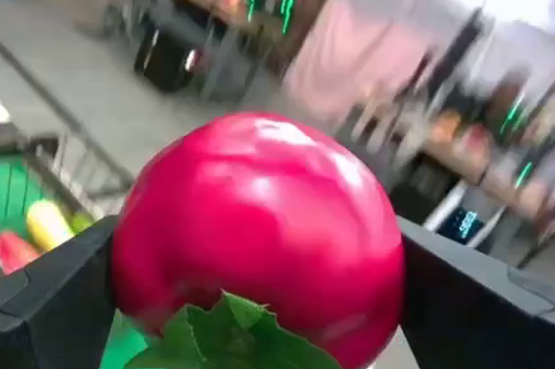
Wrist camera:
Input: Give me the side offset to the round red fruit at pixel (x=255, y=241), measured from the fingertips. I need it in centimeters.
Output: Left by 0.5 cm
